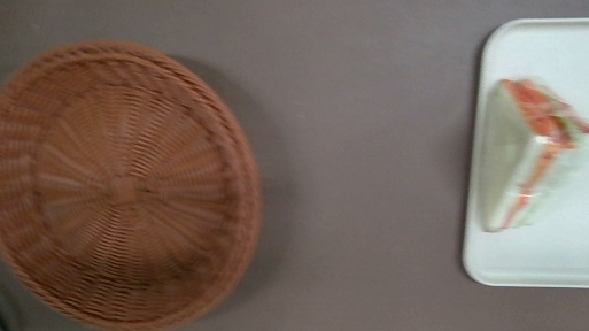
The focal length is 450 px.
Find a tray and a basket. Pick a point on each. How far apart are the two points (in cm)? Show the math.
Tray: at (588, 243), depth ≈ 46.3 cm
Basket: at (118, 191), depth ≈ 48.7 cm
Gap in the image plane ≈ 50.3 cm
Depth gap = 48.7 − 46.3 = 2.4 cm
Distance = √(gap in the image plane² + depth gap²) = √(50.3² + 2.4²) = 50.4 cm
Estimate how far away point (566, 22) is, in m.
0.420
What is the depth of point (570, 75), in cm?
42.9
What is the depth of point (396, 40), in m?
0.436
